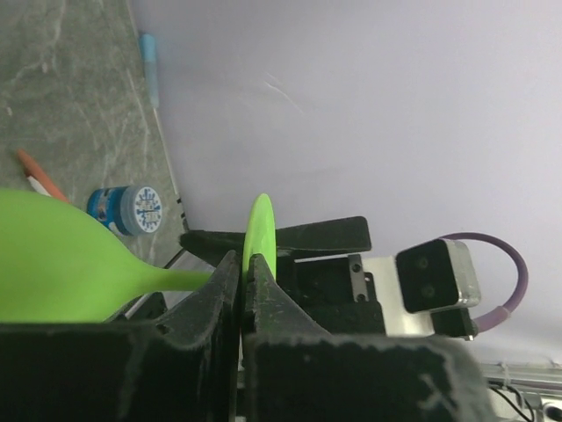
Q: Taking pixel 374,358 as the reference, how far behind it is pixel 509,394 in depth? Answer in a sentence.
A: The gap is 65.0 cm.
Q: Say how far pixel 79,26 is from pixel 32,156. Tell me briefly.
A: approx 19.0 cm
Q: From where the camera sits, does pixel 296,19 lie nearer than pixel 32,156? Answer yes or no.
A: No.
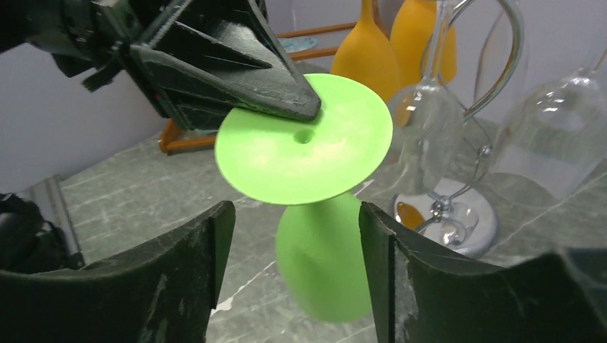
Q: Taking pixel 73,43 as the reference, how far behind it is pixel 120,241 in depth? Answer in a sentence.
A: The gap is 32.4 cm.
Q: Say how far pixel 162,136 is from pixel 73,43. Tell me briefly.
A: approx 51.0 cm
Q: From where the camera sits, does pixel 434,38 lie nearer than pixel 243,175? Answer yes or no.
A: No.
